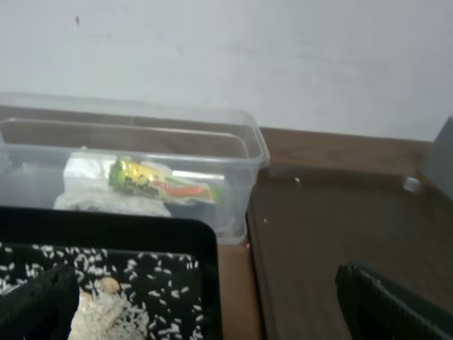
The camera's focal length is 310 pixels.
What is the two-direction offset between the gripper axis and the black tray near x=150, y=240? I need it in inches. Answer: left 2.2; down 5.0
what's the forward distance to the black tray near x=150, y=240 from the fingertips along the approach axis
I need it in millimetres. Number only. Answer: 176
